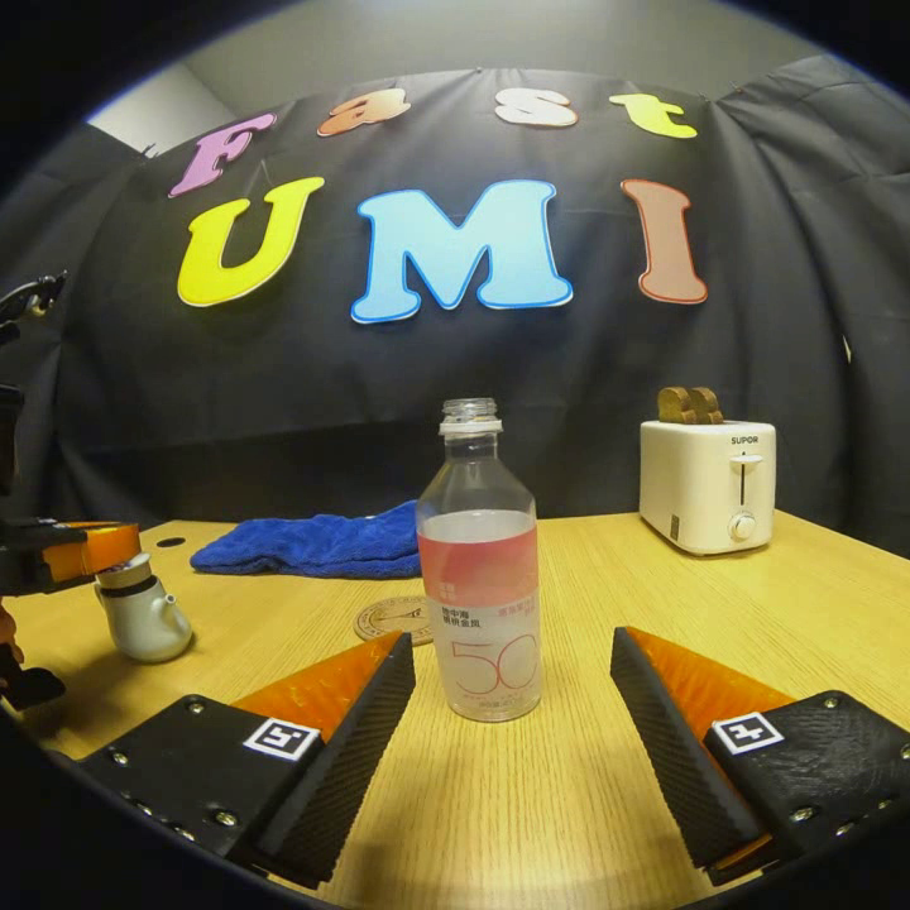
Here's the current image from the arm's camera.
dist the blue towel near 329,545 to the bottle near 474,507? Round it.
0.35 m
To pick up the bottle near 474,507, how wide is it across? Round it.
0.05 m
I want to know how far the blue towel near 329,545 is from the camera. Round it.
0.44 m
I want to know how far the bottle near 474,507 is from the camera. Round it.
0.16 m
